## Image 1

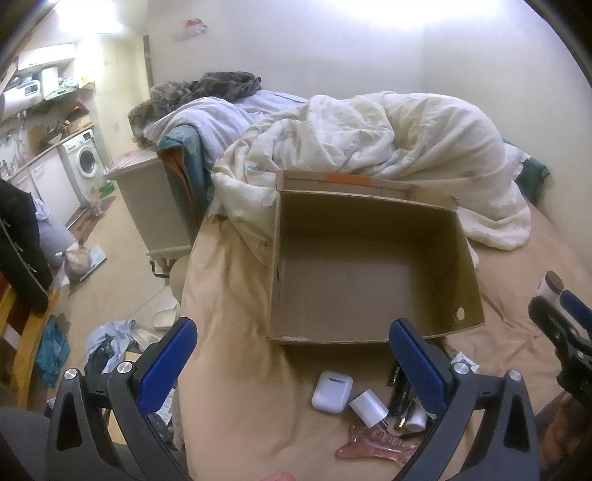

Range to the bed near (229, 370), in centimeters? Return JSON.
{"estimate_cm": 27.3}

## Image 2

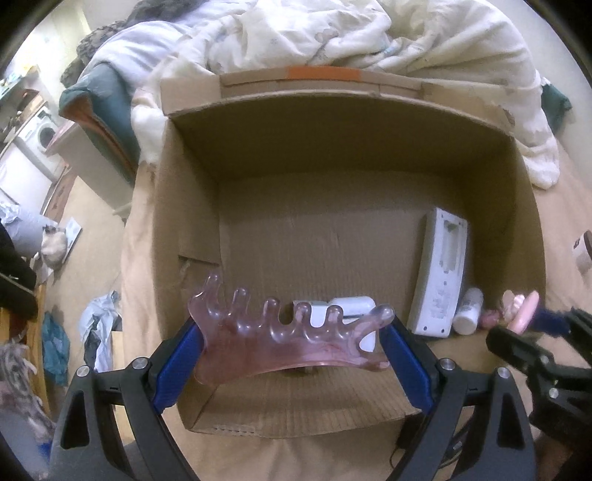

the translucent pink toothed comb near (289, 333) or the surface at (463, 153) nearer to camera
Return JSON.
{"estimate": "translucent pink toothed comb near (289, 333)"}

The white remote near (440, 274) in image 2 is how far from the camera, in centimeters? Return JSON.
{"estimate_cm": 18.1}

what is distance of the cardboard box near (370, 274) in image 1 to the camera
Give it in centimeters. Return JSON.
{"estimate_cm": 35.7}

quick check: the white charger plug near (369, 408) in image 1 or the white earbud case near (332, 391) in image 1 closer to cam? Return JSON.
{"estimate": "white charger plug"}

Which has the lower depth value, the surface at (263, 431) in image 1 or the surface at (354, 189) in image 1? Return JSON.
{"estimate": "surface at (263, 431) in image 1"}

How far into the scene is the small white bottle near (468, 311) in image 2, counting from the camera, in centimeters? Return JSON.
{"estimate_cm": 16.4}

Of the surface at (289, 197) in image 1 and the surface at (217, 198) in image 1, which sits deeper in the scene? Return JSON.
{"estimate": "surface at (217, 198) in image 1"}

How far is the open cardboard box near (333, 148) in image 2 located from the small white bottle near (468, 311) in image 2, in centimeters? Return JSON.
{"estimate_cm": 19.3}

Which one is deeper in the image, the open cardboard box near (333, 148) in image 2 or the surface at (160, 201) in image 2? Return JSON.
{"estimate": "open cardboard box near (333, 148) in image 2"}

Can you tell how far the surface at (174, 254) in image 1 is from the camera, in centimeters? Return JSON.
{"estimate_cm": 96.5}

